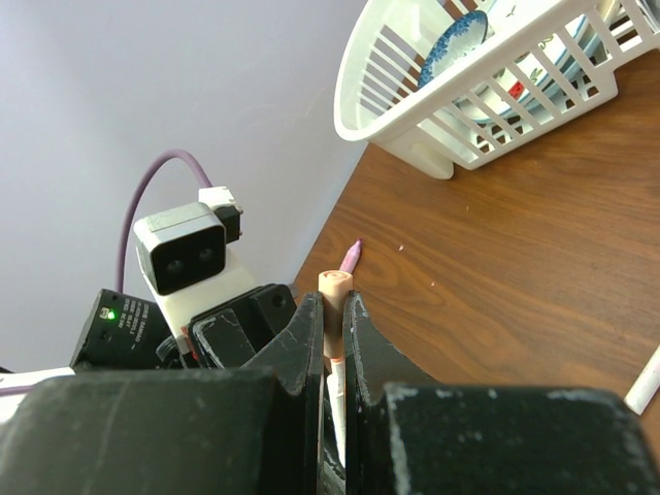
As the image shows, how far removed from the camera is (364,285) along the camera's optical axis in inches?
23.66

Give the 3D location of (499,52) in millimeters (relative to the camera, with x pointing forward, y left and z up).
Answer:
(338, -136, 170)

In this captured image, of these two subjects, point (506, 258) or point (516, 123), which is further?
point (516, 123)

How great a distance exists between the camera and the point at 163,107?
2.006ft

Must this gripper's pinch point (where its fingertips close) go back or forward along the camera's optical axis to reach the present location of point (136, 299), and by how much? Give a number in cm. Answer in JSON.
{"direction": "forward", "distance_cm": 13.2}

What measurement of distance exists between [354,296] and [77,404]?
108mm

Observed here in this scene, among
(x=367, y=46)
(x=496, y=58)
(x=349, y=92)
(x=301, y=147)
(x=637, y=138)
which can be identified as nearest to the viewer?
(x=496, y=58)

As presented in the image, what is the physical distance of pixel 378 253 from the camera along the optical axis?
60.3 centimetres

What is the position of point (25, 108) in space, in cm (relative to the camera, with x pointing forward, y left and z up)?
(53.7, 41.9, 19.4)

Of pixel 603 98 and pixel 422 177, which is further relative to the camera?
pixel 422 177

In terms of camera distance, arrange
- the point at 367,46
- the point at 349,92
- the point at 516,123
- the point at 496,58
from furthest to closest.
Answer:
the point at 367,46
the point at 349,92
the point at 516,123
the point at 496,58

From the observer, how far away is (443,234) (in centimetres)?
51.6

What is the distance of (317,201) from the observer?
0.772m

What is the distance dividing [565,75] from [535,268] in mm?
192

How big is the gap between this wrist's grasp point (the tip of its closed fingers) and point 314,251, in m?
0.604

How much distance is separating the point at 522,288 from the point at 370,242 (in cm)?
26.5

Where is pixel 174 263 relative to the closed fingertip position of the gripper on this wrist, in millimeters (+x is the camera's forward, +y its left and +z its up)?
(66, 86, 13)

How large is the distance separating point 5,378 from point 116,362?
206 millimetres

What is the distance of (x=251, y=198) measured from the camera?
714mm

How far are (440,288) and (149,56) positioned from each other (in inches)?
20.67

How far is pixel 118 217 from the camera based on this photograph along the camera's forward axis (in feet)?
2.067

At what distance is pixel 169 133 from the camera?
24.66 inches

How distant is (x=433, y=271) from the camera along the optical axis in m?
0.506

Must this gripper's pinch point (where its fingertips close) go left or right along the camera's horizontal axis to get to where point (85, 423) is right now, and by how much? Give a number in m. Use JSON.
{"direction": "left", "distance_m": 0.019}

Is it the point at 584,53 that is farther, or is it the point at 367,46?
the point at 367,46

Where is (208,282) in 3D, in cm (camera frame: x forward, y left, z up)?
(24.0, 7.7, -1.7)

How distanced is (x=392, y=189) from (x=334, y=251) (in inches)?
5.74
